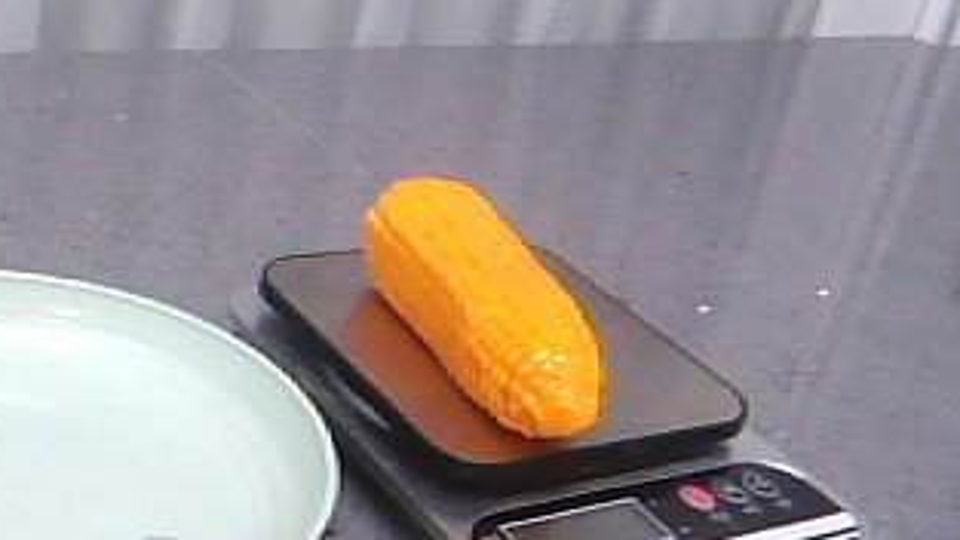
Operator: Jaw opening for the corn, in cm? No need to be exact. Write numbers in words.
Robot: Five centimetres.
Operator: Estimate how far the corn at 455,268 lies from the scale at 651,513 in the physical scene. Give it in cm. No need to be exact. Write numbers in words.
Robot: Ten centimetres.
Operator: camera to the scale distance pls
Give it in cm. No need to be exact. Write numbers in words.
Robot: Forty-seven centimetres.
